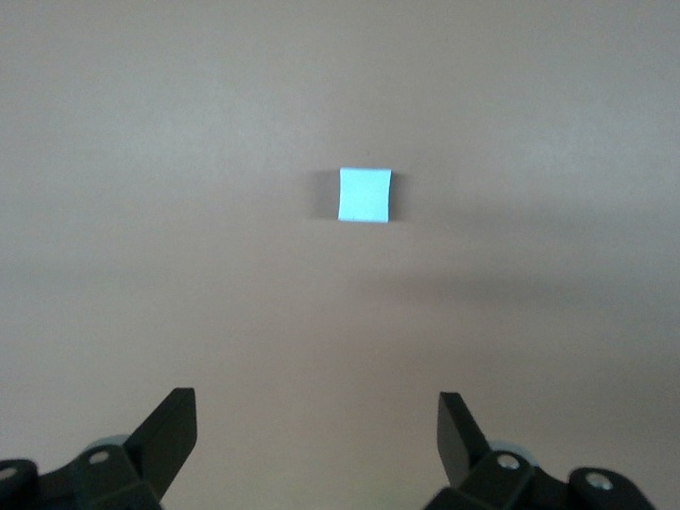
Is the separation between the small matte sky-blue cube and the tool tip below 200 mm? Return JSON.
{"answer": false}

